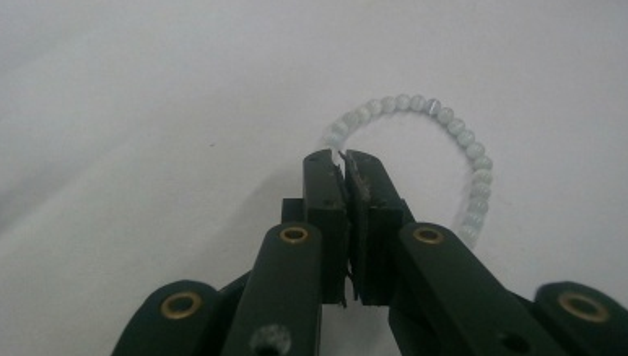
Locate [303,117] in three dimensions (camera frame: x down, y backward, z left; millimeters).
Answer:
(-22, -129, 4)

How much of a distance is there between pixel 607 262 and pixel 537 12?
128 mm

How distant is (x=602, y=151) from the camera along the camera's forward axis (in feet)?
0.438

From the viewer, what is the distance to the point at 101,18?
5.78 inches

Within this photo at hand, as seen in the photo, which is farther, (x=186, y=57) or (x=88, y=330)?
(x=186, y=57)

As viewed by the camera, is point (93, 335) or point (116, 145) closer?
point (93, 335)

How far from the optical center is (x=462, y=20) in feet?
0.550

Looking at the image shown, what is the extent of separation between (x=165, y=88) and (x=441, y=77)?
11.0cm

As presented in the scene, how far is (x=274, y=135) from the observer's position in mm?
124

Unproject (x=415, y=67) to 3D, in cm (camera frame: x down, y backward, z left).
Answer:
(-4.6, -14.8, -4.2)

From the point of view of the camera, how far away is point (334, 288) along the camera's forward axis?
0.081 metres

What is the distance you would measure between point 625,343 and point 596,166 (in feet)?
0.327

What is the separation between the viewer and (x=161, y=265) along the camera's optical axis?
0.320 feet

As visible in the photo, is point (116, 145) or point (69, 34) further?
point (69, 34)

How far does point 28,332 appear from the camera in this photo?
0.283ft

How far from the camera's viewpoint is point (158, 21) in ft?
0.488

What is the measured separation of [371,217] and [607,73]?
5.87 inches

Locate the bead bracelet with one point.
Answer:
[453,130]
